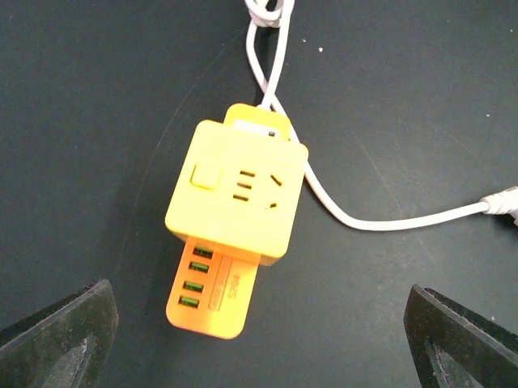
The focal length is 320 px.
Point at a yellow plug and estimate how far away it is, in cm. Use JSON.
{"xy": [232, 206], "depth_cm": 15.2}
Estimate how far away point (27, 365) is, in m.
0.06
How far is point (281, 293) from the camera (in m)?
0.23
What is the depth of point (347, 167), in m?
0.26
